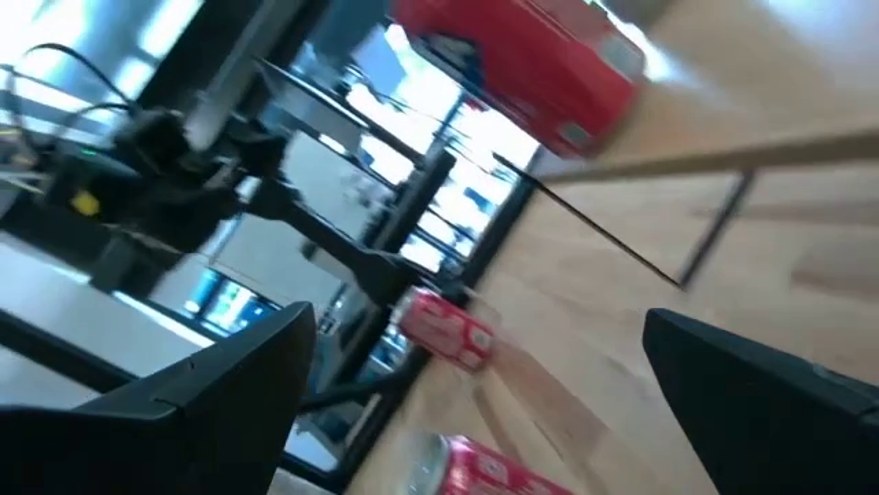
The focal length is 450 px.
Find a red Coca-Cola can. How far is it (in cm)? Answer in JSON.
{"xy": [437, 325], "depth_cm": 54.7}
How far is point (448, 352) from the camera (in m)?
0.557
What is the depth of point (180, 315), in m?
3.489
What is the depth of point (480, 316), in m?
0.669
